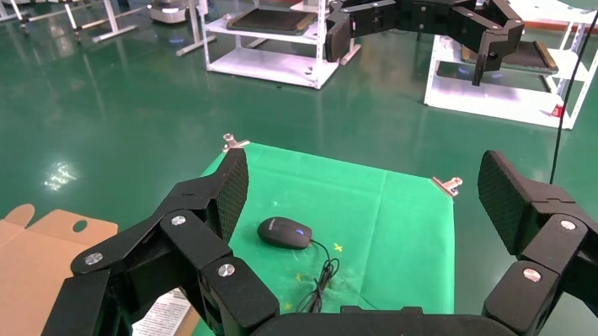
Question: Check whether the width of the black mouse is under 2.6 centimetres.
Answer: Nope.

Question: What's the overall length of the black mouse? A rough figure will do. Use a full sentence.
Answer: At full length, the black mouse measures close to 10 centimetres.

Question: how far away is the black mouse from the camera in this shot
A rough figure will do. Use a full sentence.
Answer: Judging by eye, the black mouse is 67 centimetres from the camera.

